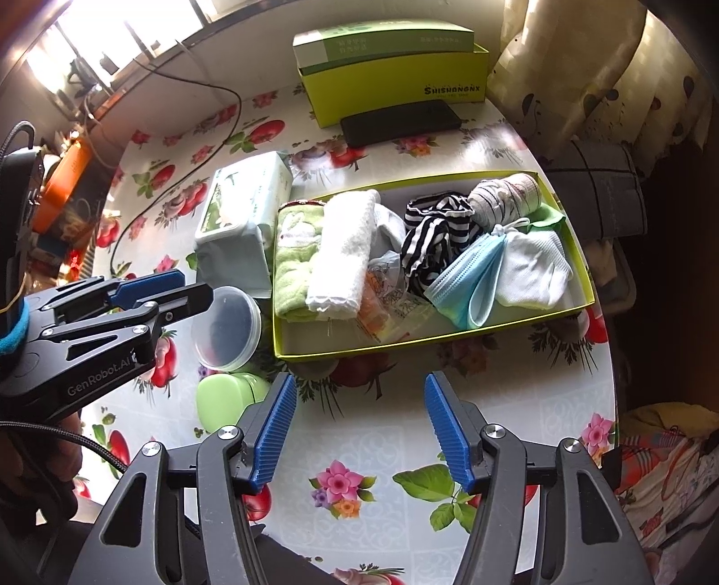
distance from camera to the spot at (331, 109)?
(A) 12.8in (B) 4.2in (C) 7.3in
A
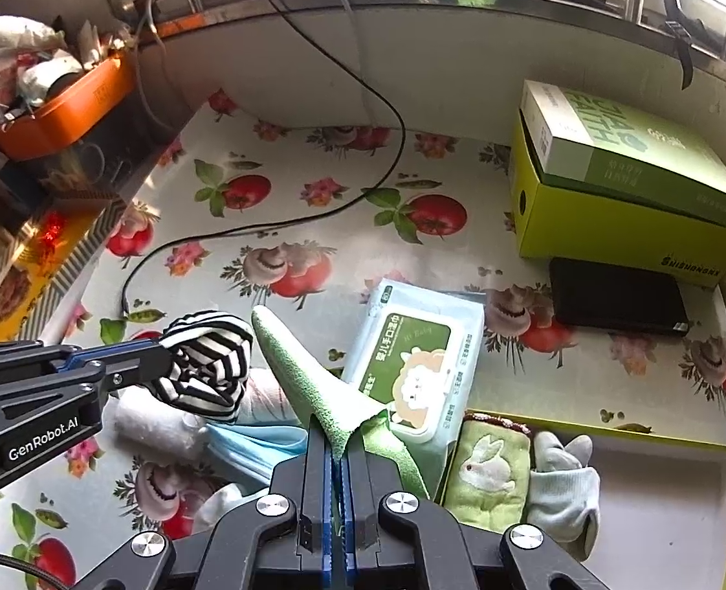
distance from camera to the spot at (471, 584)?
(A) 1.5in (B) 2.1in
B
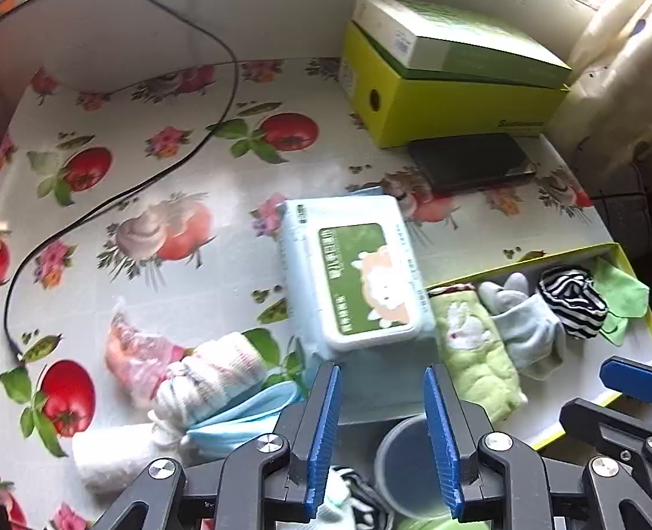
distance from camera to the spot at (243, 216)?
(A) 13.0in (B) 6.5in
A
